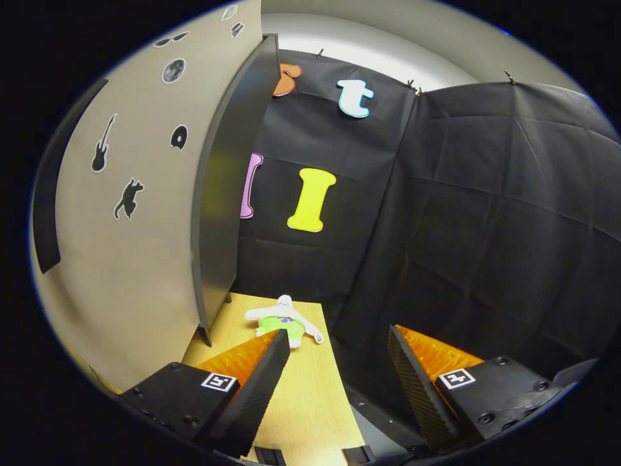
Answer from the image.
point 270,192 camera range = 81 centimetres
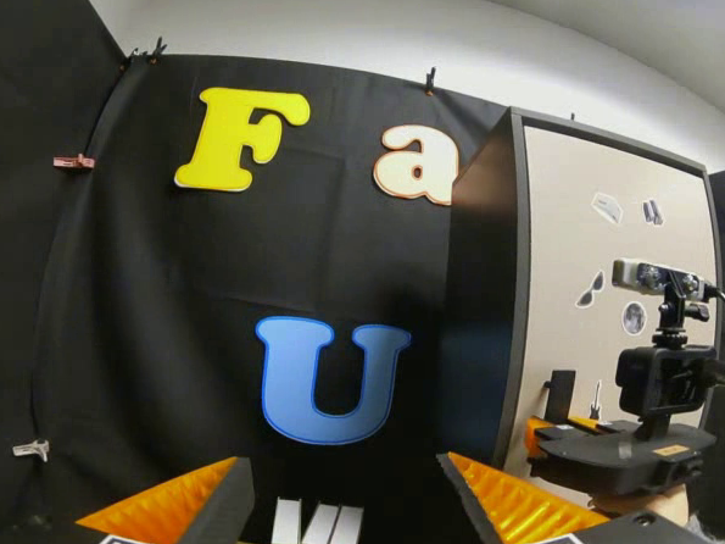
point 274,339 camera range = 74 centimetres
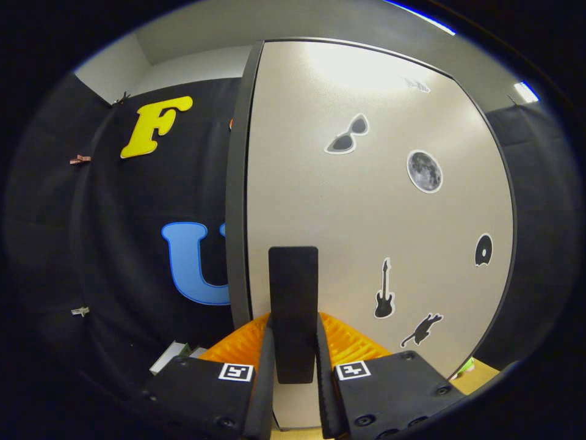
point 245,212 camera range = 15 centimetres
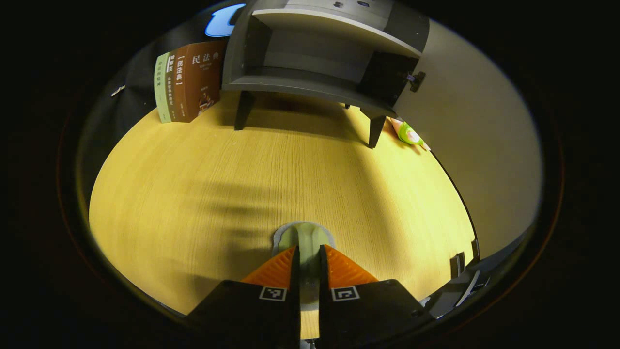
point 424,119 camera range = 20 centimetres
